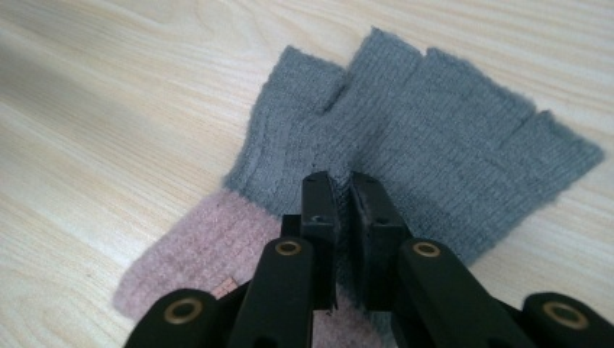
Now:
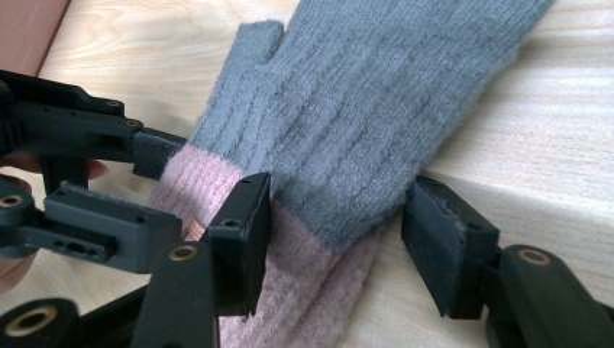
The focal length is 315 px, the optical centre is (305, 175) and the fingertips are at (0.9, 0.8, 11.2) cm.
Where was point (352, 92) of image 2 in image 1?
[399, 196]
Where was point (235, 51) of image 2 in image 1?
[280, 81]
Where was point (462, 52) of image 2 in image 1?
[508, 185]
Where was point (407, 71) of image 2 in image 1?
[454, 188]
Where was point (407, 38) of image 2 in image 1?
[459, 153]
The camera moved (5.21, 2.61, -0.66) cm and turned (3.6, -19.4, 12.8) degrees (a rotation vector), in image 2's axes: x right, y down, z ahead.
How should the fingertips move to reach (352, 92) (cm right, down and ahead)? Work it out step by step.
In image 1: (399, 196)
Lens distortion: small
Corrected for the turn = (399, 196) rotated by (-3.6, 19.4, -12.8) degrees = (539, 183)
Shift in x = 539 - 352 = 187 px
Pixels from centre = 539 - 305 = 234 px
Depth = (focal length * move right - pixels from centre * move ahead) / shift = (315 * 5.21 - 234 * (-0.66)) / 187 = (1641.15 - (-154.44)) / 187 = 1795.59 / 187 = 9.6 cm
Right of the camera = (x - centre x) * depth / focal length = (352 - 305) * 9.6 / 315 = 1.4 cm
Down from the camera = (y - centre y) * depth / focal length = (92 - 175) * 9.6 / 315 = -2.5 cm
From the fingertips = (right, down, depth) - fingertips = (1.4, -2.5, 9.6) - (0.9, 0.8, 11.2) = (0.5, -3.3, -1.6) cm
Between the fingers? no
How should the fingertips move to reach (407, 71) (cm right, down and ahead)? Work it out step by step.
In image 1: (454, 188)
Lens distortion: small
Corrected for the turn = (454, 188) rotated by (-3.6, 19.4, -12.8) degrees = (618, 157)
Shift in x = 618 - 407 = 211 px
Pixels from centre = 618 - 305 = 313 px
Depth = (focal length * move right - pixels from centre * move ahead) / shift = (315 * 5.21 - 313 * (-0.66)) / 211 = (1641.15 - (-206.58)) / 211 = 1847.73 / 211 = 8.8 cm
Right of the camera = (x - centre x) * depth / focal length = (407 - 305) * 8.8 / 315 = 2.8 cm
Down from the camera = (y - centre y) * depth / focal length = (71 - 175) * 8.8 / 315 = -2.9 cm
From the fingertips = (right, down, depth) - fingertips = (2.8, -2.9, 8.8) - (0.9, 0.8, 11.2) = (1.9, -3.7, -2.4) cm
Between the fingers? no
